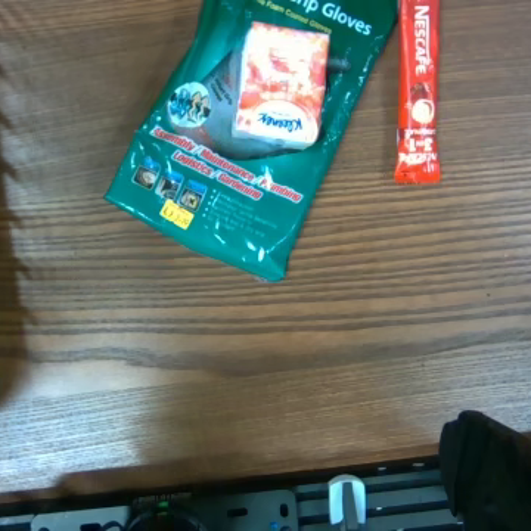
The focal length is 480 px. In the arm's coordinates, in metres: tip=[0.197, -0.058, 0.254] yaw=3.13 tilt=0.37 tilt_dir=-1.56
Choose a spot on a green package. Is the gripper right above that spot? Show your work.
Green package: pixel (239, 134)
Spot straight below the gripper: (223, 281)
Error right in the picture ≈ 0.010 m
Error up in the picture ≈ 0.102 m
Picture right, in the arm's axes = (cos(yaw), sin(yaw)) = (cos(3.13), sin(3.13)) = (-1.000, 0.012)
Picture up, in the arm's axes = (-sin(yaw), cos(yaw)) = (-0.012, -1.000)
Move = error right × picture right + error up × picture up = 0.010 × (-1.000, 0.012) + 0.102 × (-0.012, -1.000) = (-0.011, -0.102) m
Target = tip + move = (0.197, -0.058) + (-0.011, -0.102) = (0.186, -0.160) m
Length of the move = √((-0.011)² + (-0.102)²) = 0.103 m
Lined up (within 0.02 m)? 0.103 ≥ 0.02, so no
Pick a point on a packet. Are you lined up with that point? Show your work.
Packet: pixel (419, 167)
Spot straight below the gripper: (223, 281)
Error right in the picture ≈ 0.140 m
Error up in the picture ≈ 0.086 m
Picture right, in the arm's axes = (cos(yaw), sin(yaw)) = (cos(3.13), sin(3.13)) = (-1.000, 0.012)
Picture up, in the arm's axes = (-sin(yaw), cos(yaw)) = (-0.012, -1.000)
Move = error right × picture right + error up × picture up = 0.140 × (-1.000, 0.012) + 0.086 × (-0.012, -1.000) = (-0.141, -0.084) m
Target = tip + move = (0.197, -0.058) + (-0.141, -0.084) = (0.056, -0.142) m
Length of the move = √((-0.141)² + (-0.084)²) = 0.164 m
Lined up (within 0.02 m)? 0.164 ≥ 0.02, so no
